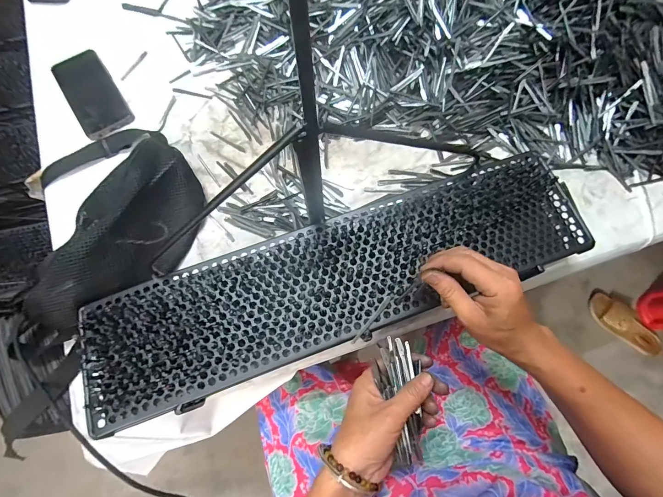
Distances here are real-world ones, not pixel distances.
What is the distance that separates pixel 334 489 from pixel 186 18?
2.421ft

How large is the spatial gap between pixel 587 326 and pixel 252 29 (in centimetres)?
124.8

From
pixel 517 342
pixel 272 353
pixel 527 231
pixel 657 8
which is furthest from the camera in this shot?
pixel 657 8

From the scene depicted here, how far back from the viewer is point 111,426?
0.333 metres

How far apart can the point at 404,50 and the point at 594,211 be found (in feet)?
1.262

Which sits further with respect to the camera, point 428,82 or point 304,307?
point 428,82

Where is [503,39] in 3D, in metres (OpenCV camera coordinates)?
(0.262, -0.319, 0.493)

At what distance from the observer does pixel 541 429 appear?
1.380ft

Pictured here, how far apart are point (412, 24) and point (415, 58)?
0.050 m

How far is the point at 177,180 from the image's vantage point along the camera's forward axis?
0.463 metres

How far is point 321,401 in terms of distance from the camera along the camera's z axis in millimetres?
456

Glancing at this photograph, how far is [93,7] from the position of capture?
1.992ft

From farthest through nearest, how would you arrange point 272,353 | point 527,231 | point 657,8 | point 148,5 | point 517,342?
point 148,5
point 657,8
point 527,231
point 272,353
point 517,342

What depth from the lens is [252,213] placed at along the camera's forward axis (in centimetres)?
46.6

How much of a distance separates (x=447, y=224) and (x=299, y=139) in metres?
0.222

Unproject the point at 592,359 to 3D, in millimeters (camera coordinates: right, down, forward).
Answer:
(838, 358, 1023)

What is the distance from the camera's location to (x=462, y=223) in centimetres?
38.9

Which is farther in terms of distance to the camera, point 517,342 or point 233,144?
point 233,144

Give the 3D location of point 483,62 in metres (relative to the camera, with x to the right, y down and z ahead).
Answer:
(0.237, -0.289, 0.503)

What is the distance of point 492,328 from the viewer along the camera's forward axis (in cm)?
29.3

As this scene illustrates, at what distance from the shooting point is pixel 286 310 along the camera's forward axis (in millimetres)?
360

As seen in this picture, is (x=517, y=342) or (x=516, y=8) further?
(x=516, y=8)

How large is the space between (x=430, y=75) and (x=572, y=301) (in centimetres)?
94.2
